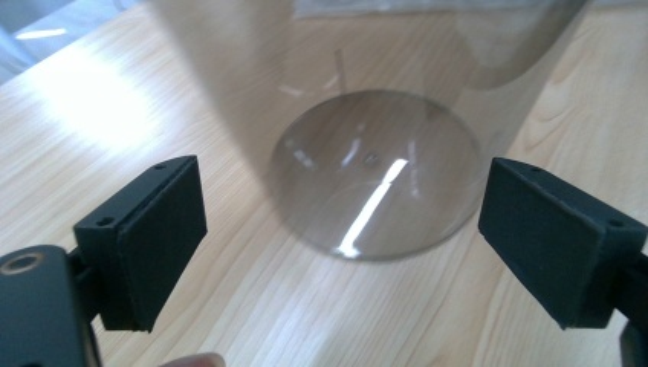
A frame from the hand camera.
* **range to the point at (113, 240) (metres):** 0.062
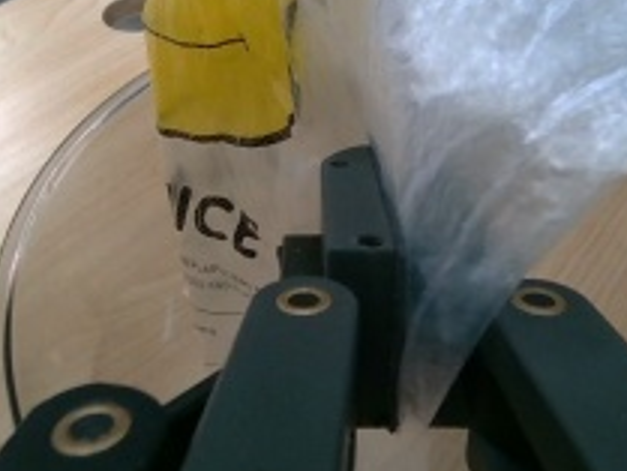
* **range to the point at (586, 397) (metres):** 0.061
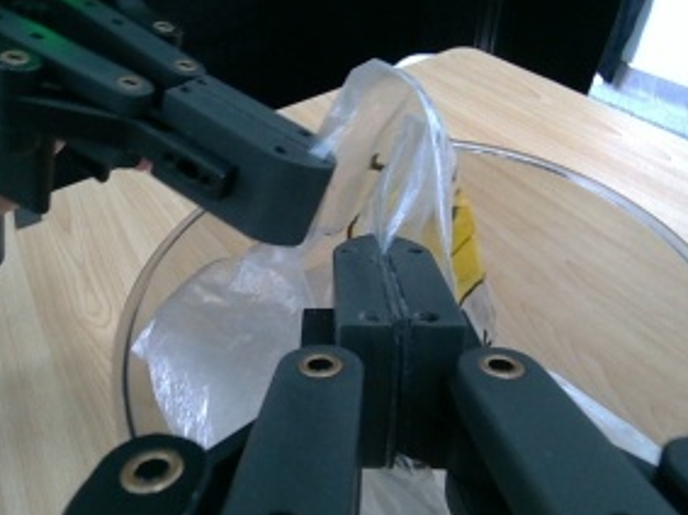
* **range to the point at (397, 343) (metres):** 0.080
